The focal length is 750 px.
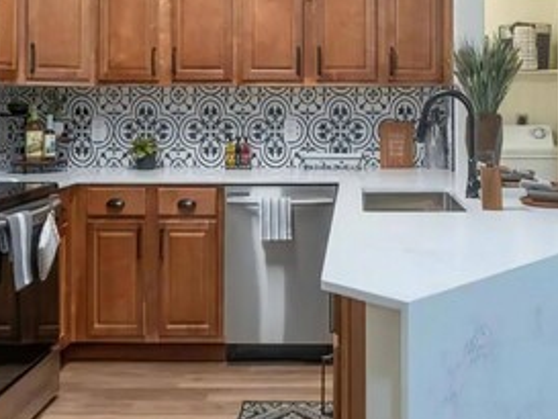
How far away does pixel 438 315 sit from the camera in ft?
4.42

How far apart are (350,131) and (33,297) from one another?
2.00 meters

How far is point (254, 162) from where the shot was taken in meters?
4.30

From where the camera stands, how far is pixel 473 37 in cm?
379

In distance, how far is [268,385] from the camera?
3.54 metres

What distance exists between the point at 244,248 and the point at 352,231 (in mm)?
1844

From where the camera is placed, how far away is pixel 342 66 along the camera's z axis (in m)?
3.95

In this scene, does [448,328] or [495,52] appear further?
[495,52]

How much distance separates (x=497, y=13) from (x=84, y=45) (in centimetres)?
441

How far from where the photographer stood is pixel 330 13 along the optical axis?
12.9 ft

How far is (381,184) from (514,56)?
0.82 meters

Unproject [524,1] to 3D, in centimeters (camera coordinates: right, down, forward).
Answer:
(234, -198, 684)

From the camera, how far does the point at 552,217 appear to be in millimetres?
2095

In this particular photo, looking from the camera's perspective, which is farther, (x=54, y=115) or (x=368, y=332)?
(x=54, y=115)

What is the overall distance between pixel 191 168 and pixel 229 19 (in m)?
0.89

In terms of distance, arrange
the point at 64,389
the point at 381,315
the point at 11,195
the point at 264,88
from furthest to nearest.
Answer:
the point at 264,88 → the point at 64,389 → the point at 11,195 → the point at 381,315

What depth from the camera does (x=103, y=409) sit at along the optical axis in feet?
10.8

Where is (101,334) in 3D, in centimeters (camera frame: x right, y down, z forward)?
(-88, 61, 385)

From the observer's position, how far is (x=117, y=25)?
400 centimetres

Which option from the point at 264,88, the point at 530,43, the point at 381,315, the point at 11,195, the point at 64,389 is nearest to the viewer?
the point at 381,315

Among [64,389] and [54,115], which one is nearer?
[64,389]

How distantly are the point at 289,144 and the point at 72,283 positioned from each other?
4.60ft

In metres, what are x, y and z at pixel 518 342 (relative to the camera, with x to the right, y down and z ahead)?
(0.48, 0.26, 1.52)
